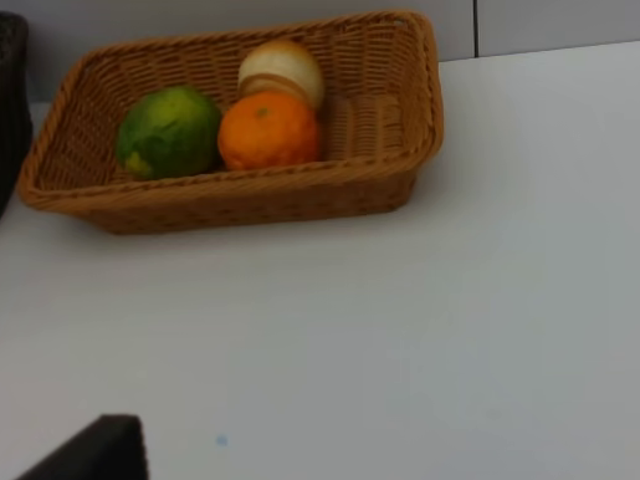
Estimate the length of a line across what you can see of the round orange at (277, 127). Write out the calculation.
Actual size ~ 7.0 cm
Edges: (219, 135), (316, 123)
Size in pixels = sqrt((316 - 219)**2 + (135 - 123)**2) = 98 px
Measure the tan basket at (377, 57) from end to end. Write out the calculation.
Actual size ~ 29.5 cm
Edges: (29, 154), (441, 104)
Size in pixels = sqrt((441 - 29)**2 + (154 - 104)**2) = 415 px
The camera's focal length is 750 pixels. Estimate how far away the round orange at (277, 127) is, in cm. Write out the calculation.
Depth = focal length * actual size / size in pixels = 750 * 7.0 / 98 = 53.6 cm
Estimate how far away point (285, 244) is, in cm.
53.9
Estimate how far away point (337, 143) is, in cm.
60.5
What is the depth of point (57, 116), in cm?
57.7
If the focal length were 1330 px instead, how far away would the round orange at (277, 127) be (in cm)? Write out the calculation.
Depth = focal length * actual size / size in pixels = 1330 * 7.0 / 98 = 95.0 cm
